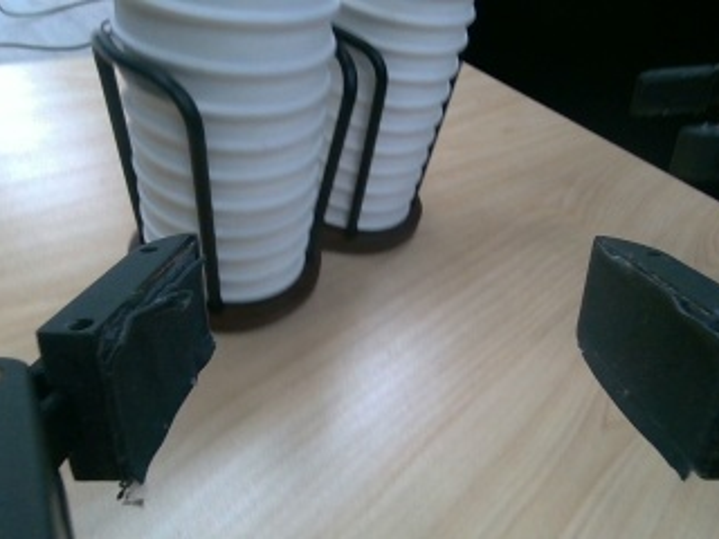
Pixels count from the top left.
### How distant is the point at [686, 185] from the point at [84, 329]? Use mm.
592 mm

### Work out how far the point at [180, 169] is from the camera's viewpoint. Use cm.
19.7 cm

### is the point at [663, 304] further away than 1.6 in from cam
Yes

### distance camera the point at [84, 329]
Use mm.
70 mm

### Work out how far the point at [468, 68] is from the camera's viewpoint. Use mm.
624 mm

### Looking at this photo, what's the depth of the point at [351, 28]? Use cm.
23.8 cm

